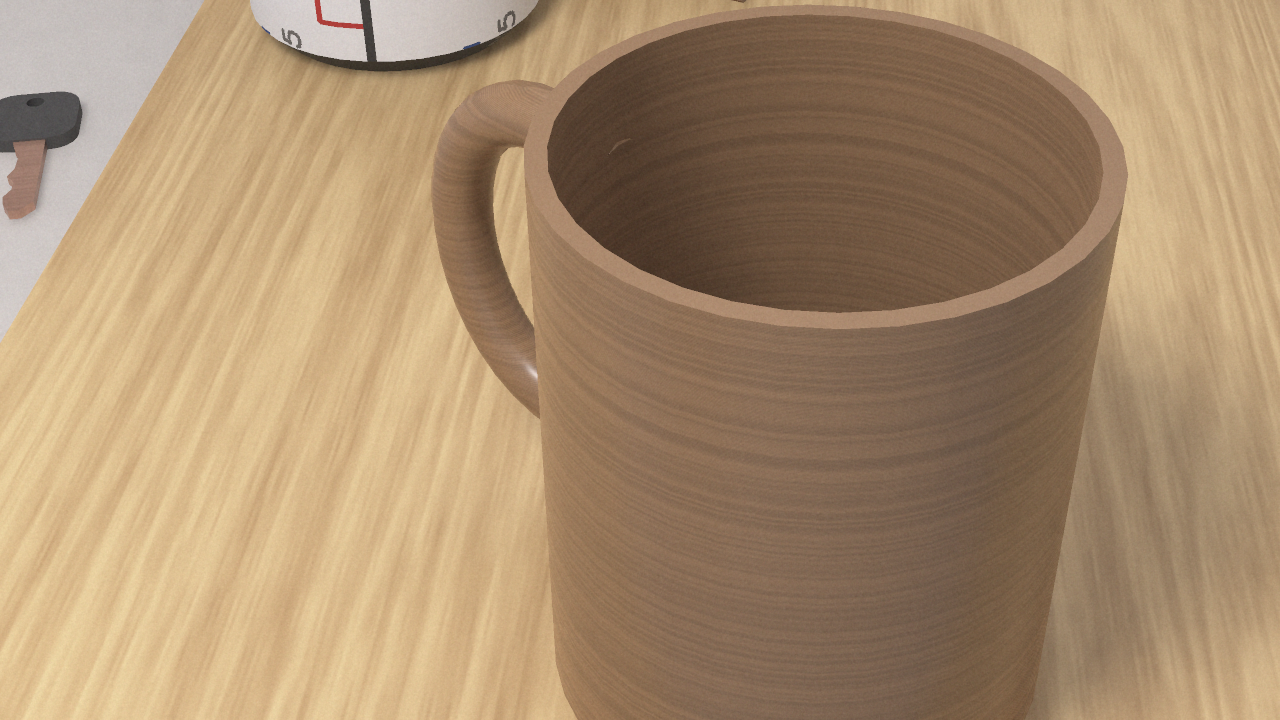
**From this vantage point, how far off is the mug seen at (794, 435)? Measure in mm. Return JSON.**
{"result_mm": 212}

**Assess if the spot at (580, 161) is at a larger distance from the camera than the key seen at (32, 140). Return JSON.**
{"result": false}

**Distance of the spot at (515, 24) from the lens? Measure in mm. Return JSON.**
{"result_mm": 433}

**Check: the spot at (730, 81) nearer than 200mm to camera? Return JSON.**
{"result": false}

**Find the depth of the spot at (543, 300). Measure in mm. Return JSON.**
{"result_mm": 230}

